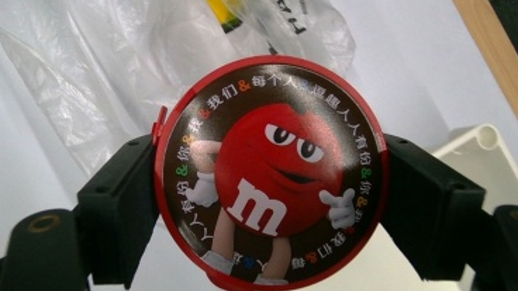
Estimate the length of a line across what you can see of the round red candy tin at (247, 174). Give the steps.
Real span ≈ 6.2 cm
Edges: (155, 174), (386, 174)
Apparent span = 386 - 155 = 231 px
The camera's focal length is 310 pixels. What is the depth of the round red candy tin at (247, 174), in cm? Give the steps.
Distance from the camera = focal length * real span / apparent span = 310 * 6.2 / 231 = 8.3 cm
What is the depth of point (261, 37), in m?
0.274
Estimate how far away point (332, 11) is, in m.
0.234
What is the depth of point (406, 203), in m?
0.078
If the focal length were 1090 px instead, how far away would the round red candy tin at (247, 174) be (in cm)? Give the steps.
Distance from the camera = focal length * real span / apparent span = 1090 * 6.2 / 231 = 29.3 cm
